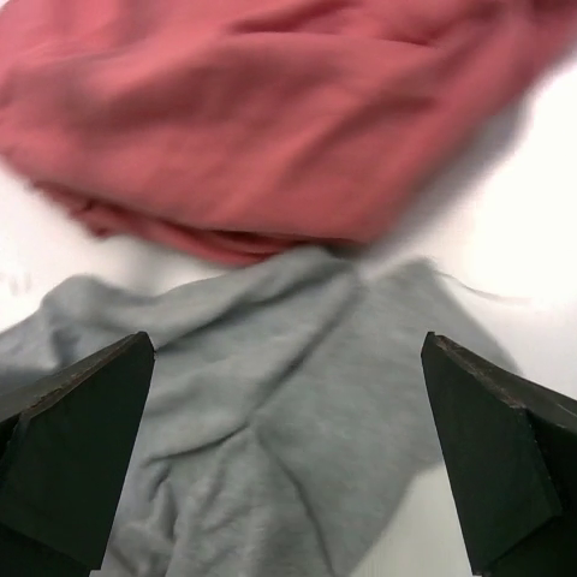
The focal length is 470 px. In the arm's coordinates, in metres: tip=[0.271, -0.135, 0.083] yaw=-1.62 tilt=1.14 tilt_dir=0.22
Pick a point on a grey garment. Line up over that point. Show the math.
Grey garment: at (285, 439)
Spot straight below the gripper: (362, 356)
Offset right in the image ≈ -0.041 m
Offset up in the image ≈ -0.036 m
Image right, in the arm's axes = (cos(yaw), sin(yaw)) = (cos(-1.62), sin(-1.62)) = (-0.049, -0.999)
Image up, in the arm's axes = (-sin(yaw), cos(yaw)) = (0.999, -0.049)
Move = offset right × image right + offset up × image up = -0.041 × (-0.049, -0.999) + (-0.036) × (0.999, -0.049) = (-0.034, 0.043) m
New position = tip + move = (0.271, -0.135) + (-0.034, 0.043) = (0.237, -0.092) m
Length of the move = √((-0.034)² + 0.043²) = 0.055 m
Lined up before moving (within 0.02 m)? 0.055 ≥ 0.02, so no
